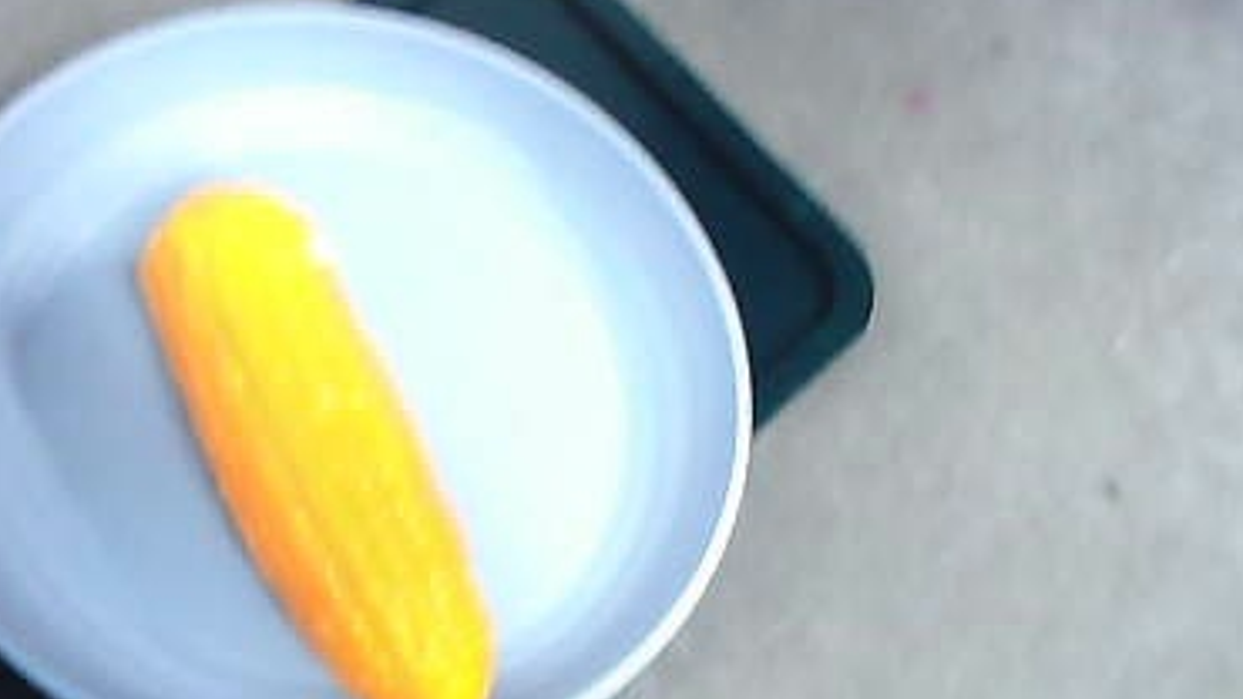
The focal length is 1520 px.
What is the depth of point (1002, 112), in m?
0.48
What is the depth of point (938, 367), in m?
0.44
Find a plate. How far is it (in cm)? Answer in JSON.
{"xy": [589, 280], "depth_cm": 41.4}
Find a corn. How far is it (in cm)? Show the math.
Location: (320, 465)
Opposite edges: (230, 516), (413, 424)
Size in pixels = √((413 - 230)² + (516 - 424)²) = 205 px
Actual size ≈ 4.8 cm
Depth = focal length × actual size / size in pixels = 1520 × 4.8 / 205 = 35.6 cm
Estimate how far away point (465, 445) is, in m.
0.39
